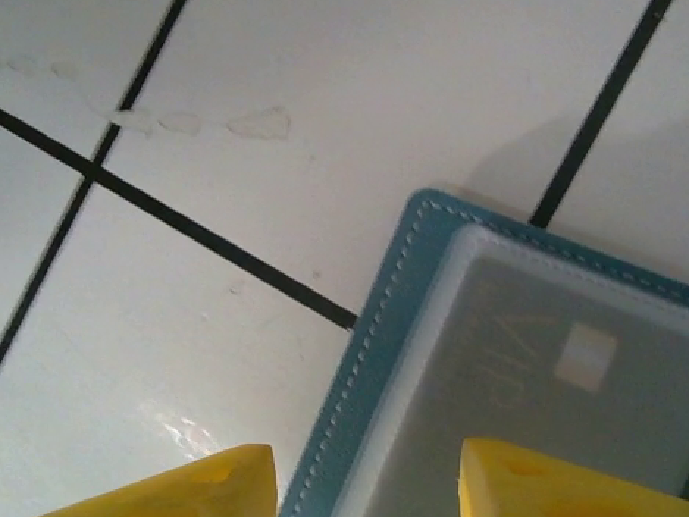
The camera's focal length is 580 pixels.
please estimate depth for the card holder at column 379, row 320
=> 4.7in
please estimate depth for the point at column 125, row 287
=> 5.5in
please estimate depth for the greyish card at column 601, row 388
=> 4.2in
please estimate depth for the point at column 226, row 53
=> 5.4in
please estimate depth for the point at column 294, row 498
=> 4.8in
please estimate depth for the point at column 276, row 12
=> 5.3in
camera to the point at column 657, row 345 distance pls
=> 4.1in
